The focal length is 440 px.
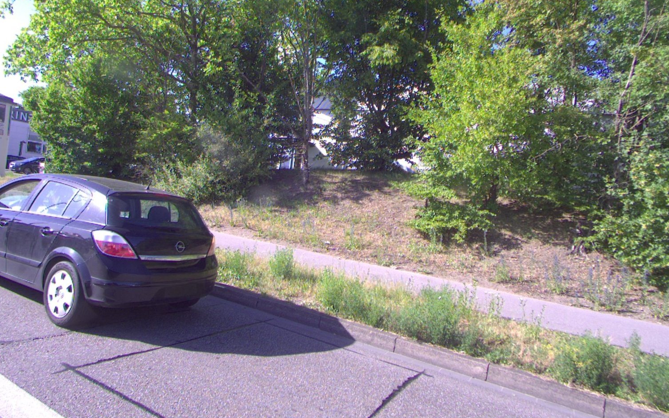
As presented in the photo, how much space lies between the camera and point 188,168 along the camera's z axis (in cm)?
1570

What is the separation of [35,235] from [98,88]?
14.8 m

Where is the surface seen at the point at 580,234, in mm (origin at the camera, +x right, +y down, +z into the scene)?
(5304, 521, 9758)

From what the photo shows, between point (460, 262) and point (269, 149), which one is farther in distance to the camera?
point (269, 149)

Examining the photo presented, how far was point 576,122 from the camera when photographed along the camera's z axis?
9767mm

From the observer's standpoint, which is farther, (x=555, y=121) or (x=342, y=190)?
(x=342, y=190)

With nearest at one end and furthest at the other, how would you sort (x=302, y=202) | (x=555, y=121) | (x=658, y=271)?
(x=658, y=271)
(x=555, y=121)
(x=302, y=202)

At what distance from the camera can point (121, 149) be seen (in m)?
17.1

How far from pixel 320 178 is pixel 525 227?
23.9 ft

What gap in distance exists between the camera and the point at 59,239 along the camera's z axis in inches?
170

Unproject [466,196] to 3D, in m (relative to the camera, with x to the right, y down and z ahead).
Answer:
(3.85, -0.34, 13.05)

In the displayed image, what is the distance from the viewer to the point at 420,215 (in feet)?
37.0

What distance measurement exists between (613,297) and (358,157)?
9.83 meters

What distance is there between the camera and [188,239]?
4.57m

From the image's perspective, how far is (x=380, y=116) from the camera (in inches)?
653

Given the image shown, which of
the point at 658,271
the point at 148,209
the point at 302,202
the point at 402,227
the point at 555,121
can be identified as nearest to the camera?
the point at 148,209

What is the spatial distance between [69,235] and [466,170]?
8297 mm

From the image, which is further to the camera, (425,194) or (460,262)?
(425,194)

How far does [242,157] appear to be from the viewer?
1455cm

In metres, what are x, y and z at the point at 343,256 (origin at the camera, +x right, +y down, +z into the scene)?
(0.21, 1.05, 10.20)

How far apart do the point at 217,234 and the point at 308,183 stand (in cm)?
1015

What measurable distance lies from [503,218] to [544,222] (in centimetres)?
94

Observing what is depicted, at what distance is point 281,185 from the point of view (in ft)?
50.3
